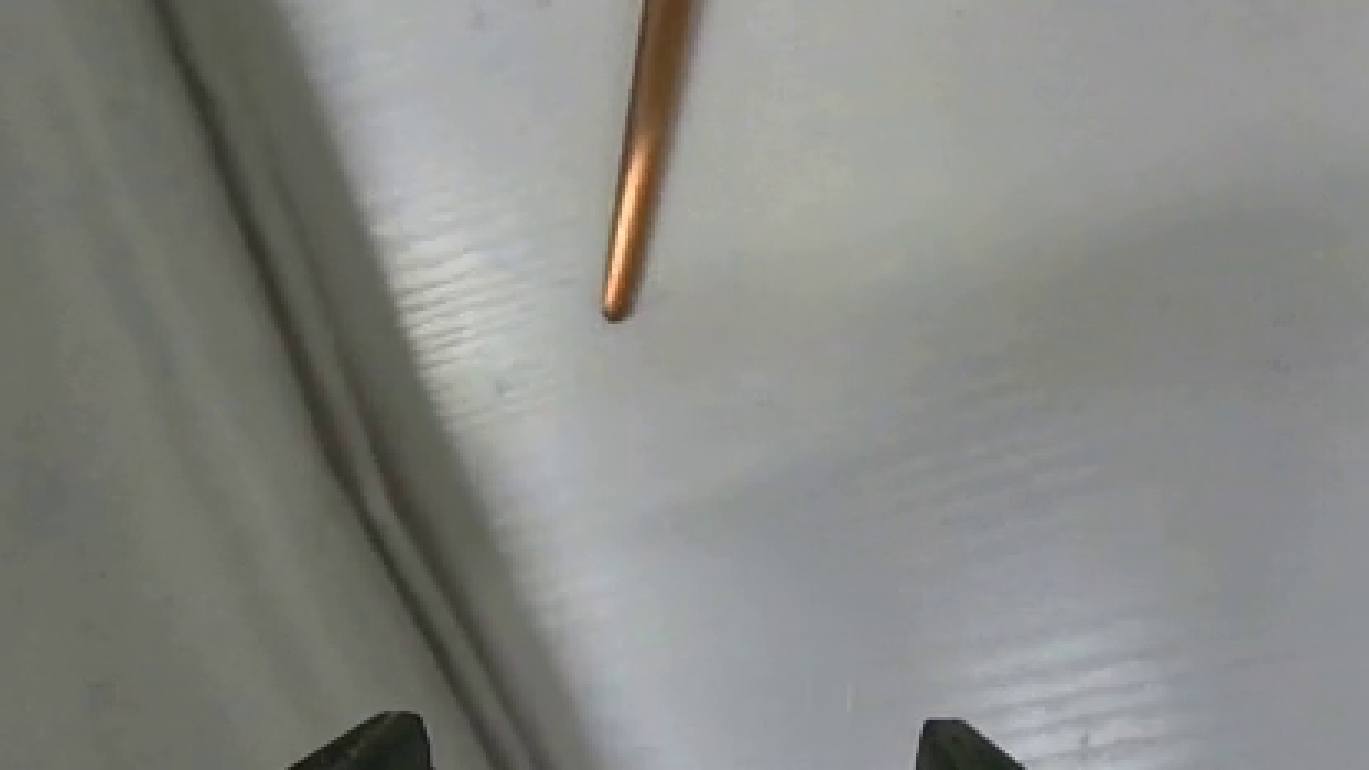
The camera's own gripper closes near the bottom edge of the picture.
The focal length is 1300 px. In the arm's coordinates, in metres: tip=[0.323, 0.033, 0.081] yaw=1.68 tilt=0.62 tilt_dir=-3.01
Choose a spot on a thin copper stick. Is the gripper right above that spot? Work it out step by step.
Thin copper stick: pixel (663, 71)
Where the gripper would land: (692, 595)
Gap right in the picture ≈ -0.004 m
Gap up in the picture ≈ 0.082 m
Picture right, in the arm's axes = (cos(yaw), sin(yaw)) = (cos(1.68), sin(1.68)) = (-0.109, 0.994)
Picture up, in the arm's axes = (-sin(yaw), cos(yaw)) = (-0.994, -0.109)
Move = gap right × picture right + gap up × picture up = -0.004 × (-0.109, 0.994) + 0.082 × (-0.994, -0.109) = (-0.081, -0.013) m
Goal = tip + move = (0.323, 0.033) + (-0.081, -0.013) = (0.242, 0.020) m
Length of the move = √((-0.081)² + (-0.013)²) = 0.082 m
Lined up (within 0.02 m)? 0.082 ≥ 0.02, so no
